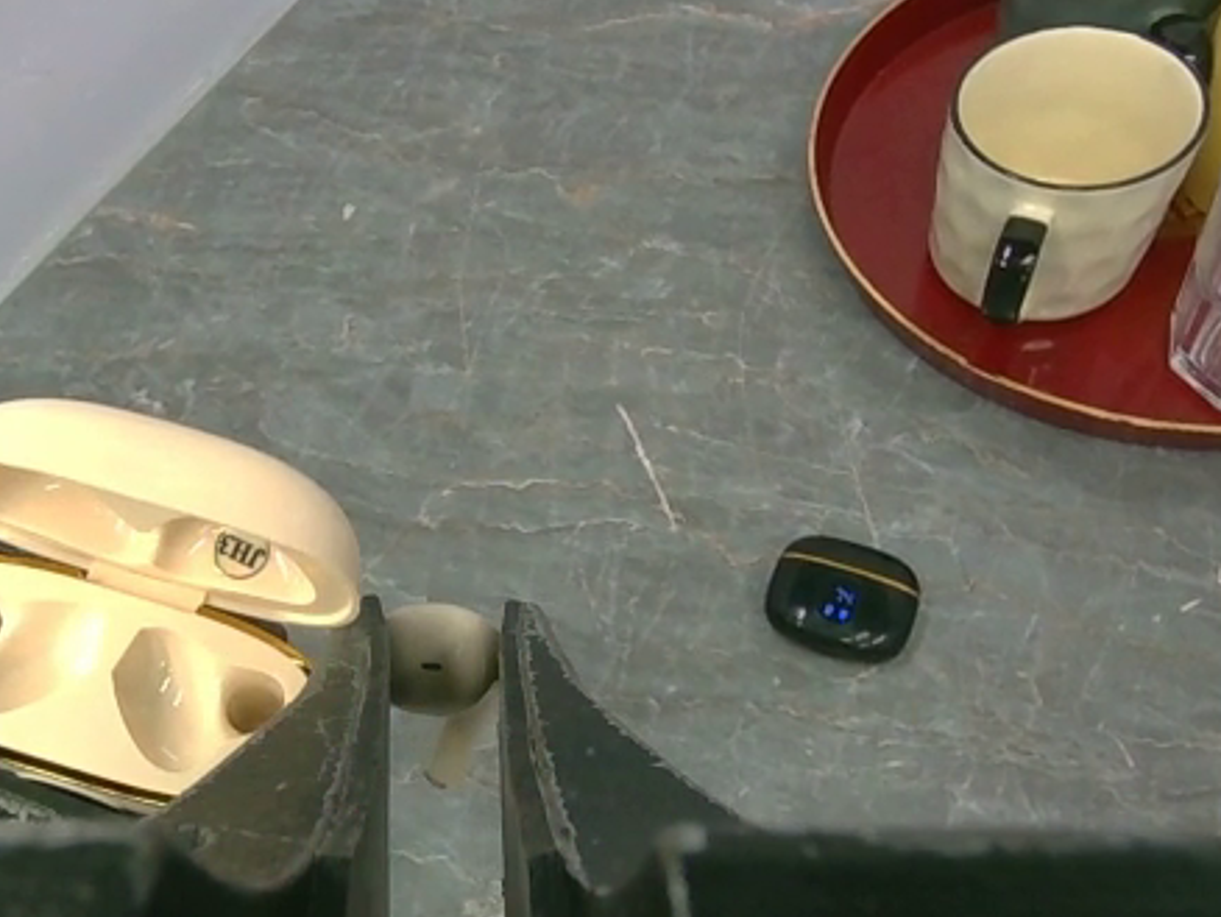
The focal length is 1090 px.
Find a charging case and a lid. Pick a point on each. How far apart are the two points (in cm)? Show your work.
Charging case: at (96, 661), depth ≈ 12.5 cm
Lid: at (177, 514), depth ≈ 12.0 cm
Difference in the image plane ≈ 2.0 cm
Depth difference = 12.5 - 12.0 = 0.5 cm
Total distance = √(difference in the image plane² + depth difference²) = √(2.0² + 0.5²) = 2.1 cm
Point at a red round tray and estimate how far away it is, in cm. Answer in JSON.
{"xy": [1094, 374], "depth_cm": 44.3}
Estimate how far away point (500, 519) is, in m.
0.475
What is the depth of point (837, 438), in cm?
45.9
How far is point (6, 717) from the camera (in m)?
0.121
